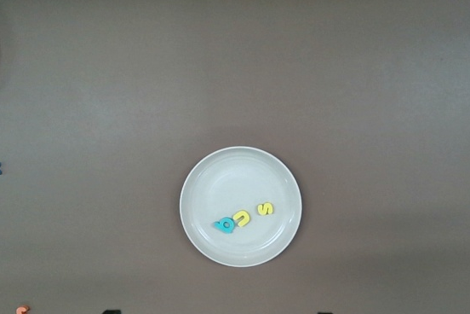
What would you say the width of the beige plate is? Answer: 20 centimeters
